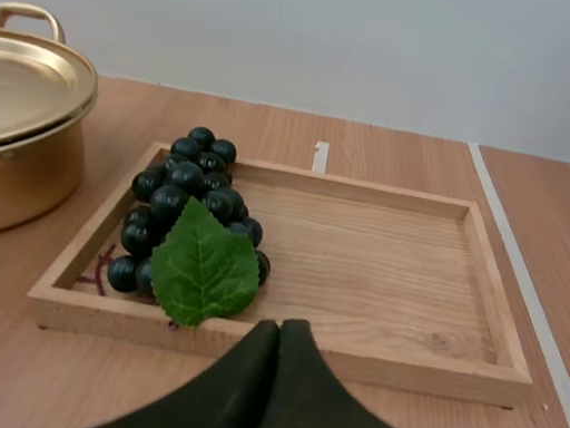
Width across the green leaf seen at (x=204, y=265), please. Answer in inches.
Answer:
Looks like 2.1 inches.
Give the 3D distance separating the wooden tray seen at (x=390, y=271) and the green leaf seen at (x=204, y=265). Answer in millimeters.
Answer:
Looks like 130 millimeters.
